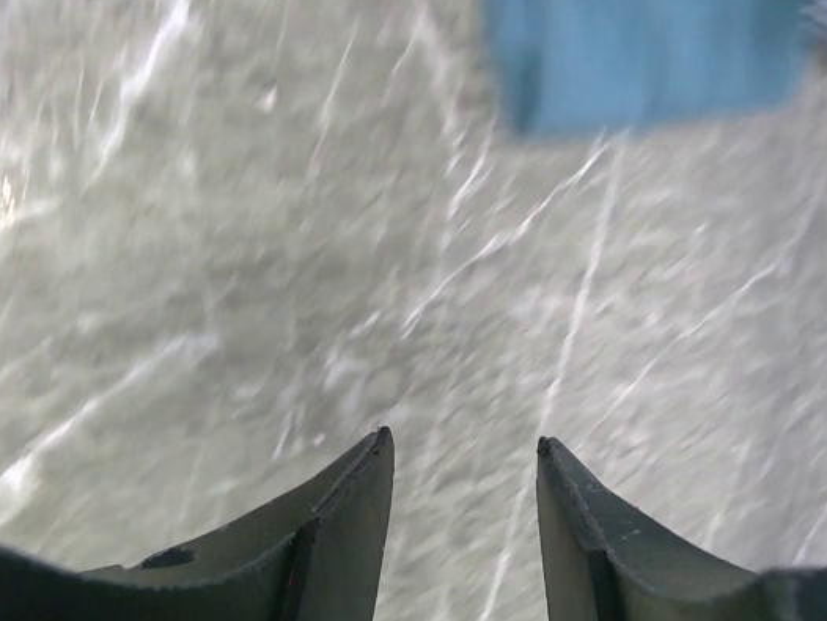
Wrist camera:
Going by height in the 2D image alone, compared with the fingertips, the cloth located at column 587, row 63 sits higher.
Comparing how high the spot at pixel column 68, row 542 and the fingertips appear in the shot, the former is lower.
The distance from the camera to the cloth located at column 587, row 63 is 35.0 cm.
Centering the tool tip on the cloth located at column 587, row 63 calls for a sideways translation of 5.9 cm right.
